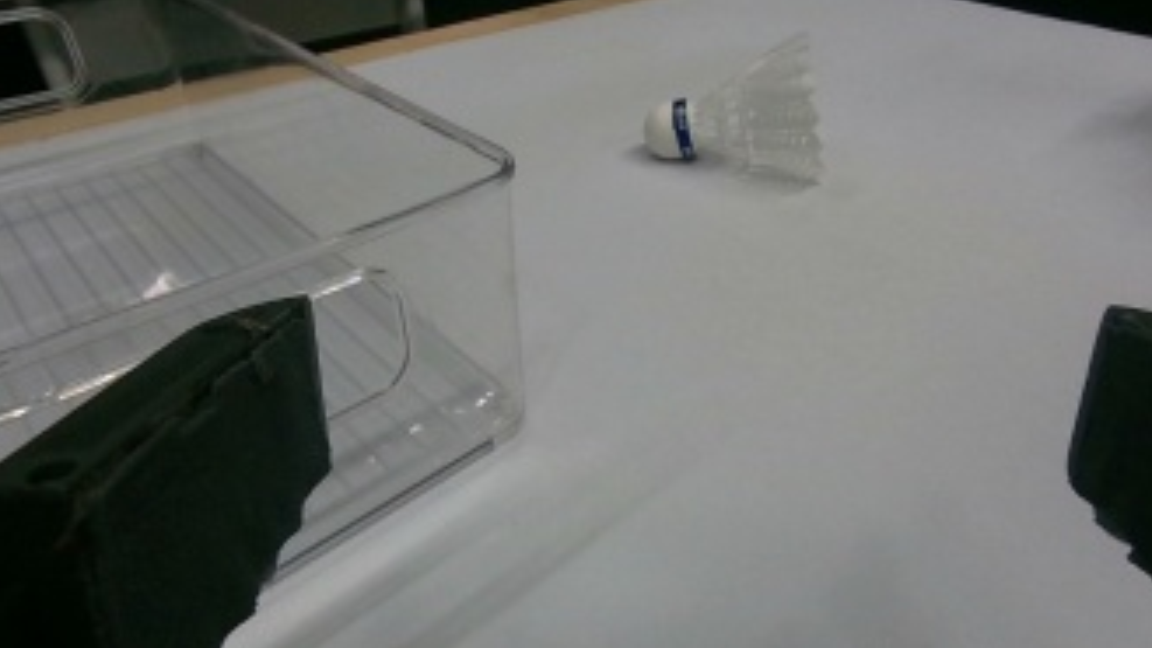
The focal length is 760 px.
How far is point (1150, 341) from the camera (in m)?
0.076
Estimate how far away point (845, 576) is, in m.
0.176
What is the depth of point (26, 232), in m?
0.287
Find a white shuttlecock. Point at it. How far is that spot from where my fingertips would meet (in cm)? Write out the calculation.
Where the fingertips would meet: at (691, 352), depth ~ 11.4 cm
White shuttlecock: at (747, 124), depth ~ 34.4 cm
Forward = object depth - fingertip depth = 34.4 - 11.4 = 23.0 cm
Right of the fingertips ~ 4.5 cm
Down from the fingertips ~ -8.8 cm
Distance = sqrt(forward**2 + right**2 + down**2) = sqrt(23.0**2 + 4.5**2 + (-8.8)**2) = 25.0 cm
